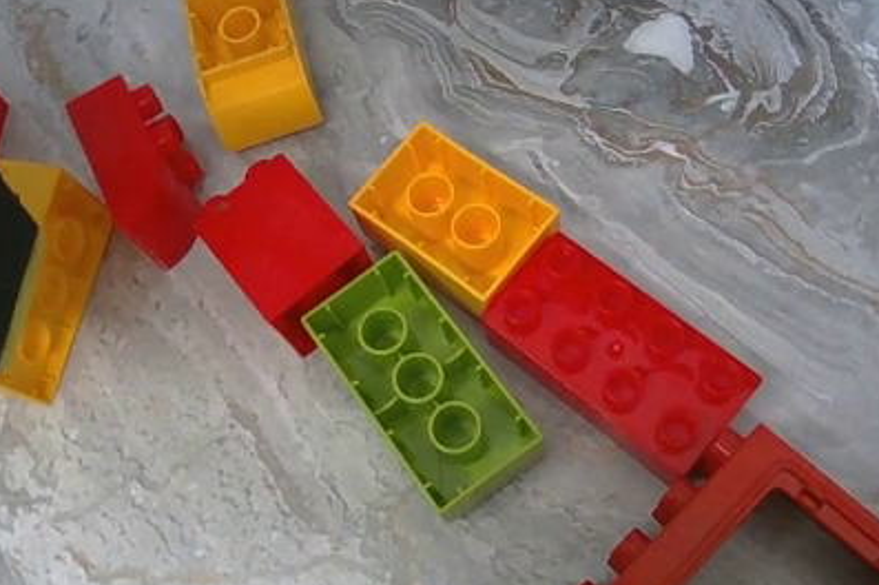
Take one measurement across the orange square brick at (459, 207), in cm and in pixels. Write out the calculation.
Real size ≈ 3.3 cm
Edge pixels: (416, 265), (491, 167)
Size in the image = √((491 - 416)² + (265 - 167)²) = 123 px
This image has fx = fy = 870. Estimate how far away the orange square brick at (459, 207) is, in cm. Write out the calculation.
Depth = focal length · real size / size in the image = 870 · 3.3 / 123 = 23.3 cm
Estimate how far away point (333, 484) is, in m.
0.23
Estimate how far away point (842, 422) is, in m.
0.22
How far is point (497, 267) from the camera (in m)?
0.23
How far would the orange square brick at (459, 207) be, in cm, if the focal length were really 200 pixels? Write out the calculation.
Depth = focal length · real size / size in the image = 200 · 3.3 / 123 = 5.4 cm
